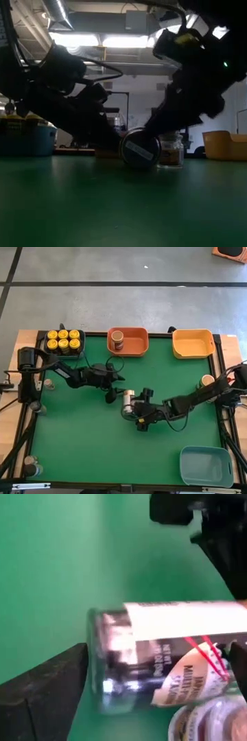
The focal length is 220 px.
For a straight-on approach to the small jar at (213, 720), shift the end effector 2.8 cm right and 3.3 cm down.
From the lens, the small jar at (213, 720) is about 11.2 cm away.
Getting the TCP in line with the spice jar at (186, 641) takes 1.2 cm right and 0.9 cm up.
